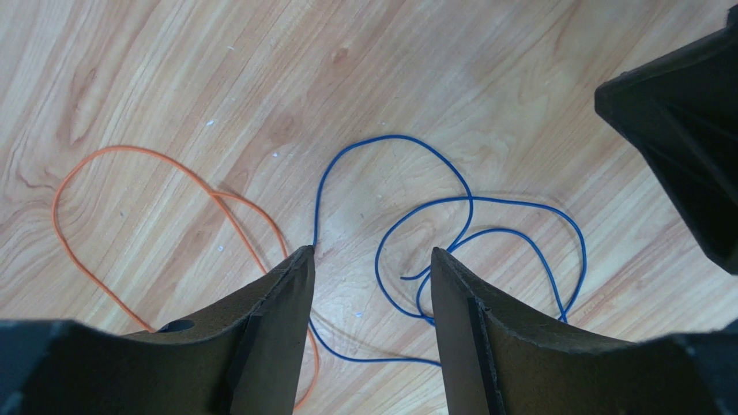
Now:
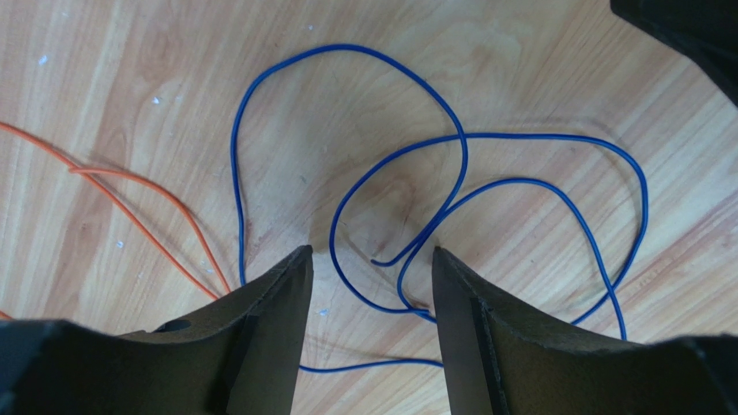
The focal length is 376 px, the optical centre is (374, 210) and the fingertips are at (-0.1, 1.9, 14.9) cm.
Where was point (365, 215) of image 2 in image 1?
[399, 244]
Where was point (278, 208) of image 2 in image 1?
[341, 233]
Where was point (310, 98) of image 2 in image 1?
[375, 164]
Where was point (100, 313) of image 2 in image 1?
[188, 301]
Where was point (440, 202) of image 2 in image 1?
[452, 239]
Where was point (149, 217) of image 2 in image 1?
[248, 230]
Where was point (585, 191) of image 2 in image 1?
[546, 242]
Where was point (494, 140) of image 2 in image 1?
[489, 202]
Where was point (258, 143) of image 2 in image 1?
[336, 189]
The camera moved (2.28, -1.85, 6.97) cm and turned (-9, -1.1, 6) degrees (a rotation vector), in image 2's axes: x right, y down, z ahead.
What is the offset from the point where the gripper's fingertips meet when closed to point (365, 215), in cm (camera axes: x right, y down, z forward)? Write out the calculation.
Same point in image 1: (399, 244)
Lens distortion: small
Corrected for the turn = (399, 244) rotated by (9, 1.1, -6) degrees = (407, 182)
Shift in x = 407 - 365 = 42 px
Pixels from centre = 407 - 374 = 33 px
Depth = (focal length * move right - pixels from centre * move ahead) / shift = (376 * 2.28 - 33 * 6.97) / 42 = (857.28 - 230.01) / 42 = 627.27 / 42 = 14.9 cm
Right of the camera = (x - centre x) * depth / focal length = (365 - 374) * 14.9 / 376 = -0.4 cm
Down from the camera = (y - centre y) * depth / focal length = (215 - 210) * 14.9 / 376 = 0.2 cm
From the fingertips = (right, down, depth) - fingertips = (-0.4, 0.2, 14.9) - (-0.1, 1.9, 14.9) = (-0.3, -1.7, 0.0) cm
Is that point where the fingertips would close? maybe
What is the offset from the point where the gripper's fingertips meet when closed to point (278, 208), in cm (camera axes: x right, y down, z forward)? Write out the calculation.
Same point in image 1: (341, 233)
Lens distortion: small
Corrected for the turn = (341, 233) rotated by (9, 1.1, -6) degrees = (348, 177)
Shift in x = 348 - 278 = 70 px
Pixels from centre = 348 - 374 = -26 px
Depth = (focal length * move right - pixels from centre * move ahead) / shift = (376 * 2.28 - (-26) * 6.97) / 70 = (857.28 - (-181.22)) / 70 = 1038.5 / 70 = 14.8 cm
Right of the camera = (x - centre x) * depth / focal length = (278 - 374) * 14.8 / 376 = -3.8 cm
Down from the camera = (y - centre y) * depth / focal length = (208 - 210) * 14.8 / 376 = -0.1 cm
From the fingertips = (right, down, depth) - fingertips = (-3.8, -0.1, 14.8) - (-0.1, 1.9, 14.9) = (-3.7, -2.0, -0.1) cm
Is that point where the fingertips would close? maybe
